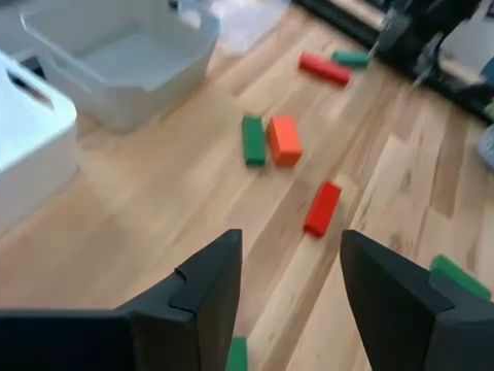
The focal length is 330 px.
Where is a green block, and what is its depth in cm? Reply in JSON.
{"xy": [444, 266], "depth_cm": 40.7}
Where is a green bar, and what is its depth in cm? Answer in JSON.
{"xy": [354, 60], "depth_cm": 61.3}
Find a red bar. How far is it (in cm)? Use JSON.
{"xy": [318, 220], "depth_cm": 38.6}
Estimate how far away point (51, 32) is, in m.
0.367
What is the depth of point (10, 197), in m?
0.266
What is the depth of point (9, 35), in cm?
40.7
